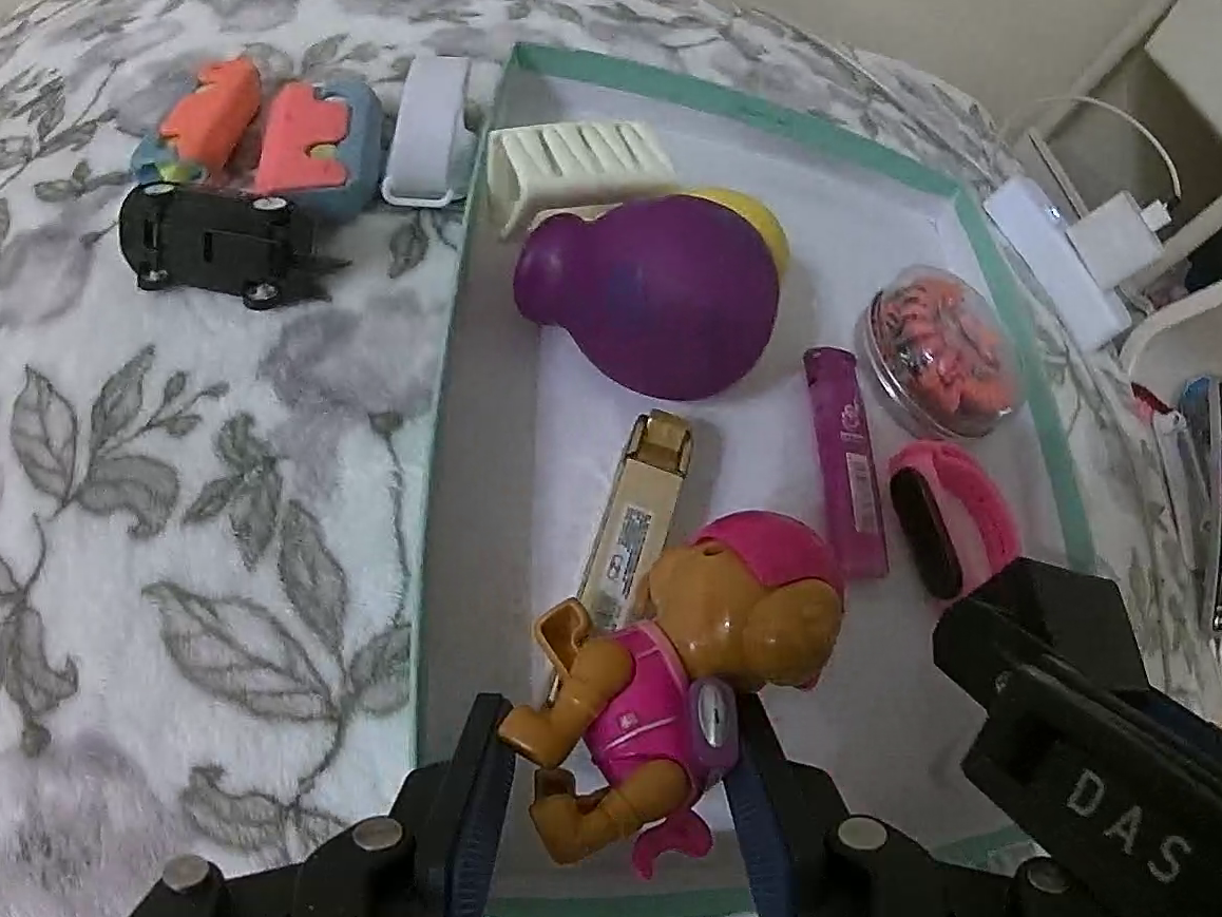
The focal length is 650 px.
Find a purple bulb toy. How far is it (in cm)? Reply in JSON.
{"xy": [655, 298], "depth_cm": 14.9}
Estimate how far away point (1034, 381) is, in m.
0.226
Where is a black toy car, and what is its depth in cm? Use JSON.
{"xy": [218, 237], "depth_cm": 15.1}
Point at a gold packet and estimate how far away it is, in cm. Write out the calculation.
Location: (642, 508)
Opposite edges: (603, 510), (668, 530)
Apparent size = √((668 − 603)² + (530 − 510)²) = 68 px
Real size ≈ 1.6 cm
Depth = focal length × real size ÷ apparent size = 650 × 1.6 ÷ 68 = 15.3 cm
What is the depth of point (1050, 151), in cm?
41.1
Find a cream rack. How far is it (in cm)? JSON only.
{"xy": [576, 158], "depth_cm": 15.8}
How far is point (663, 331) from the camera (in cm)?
15.3
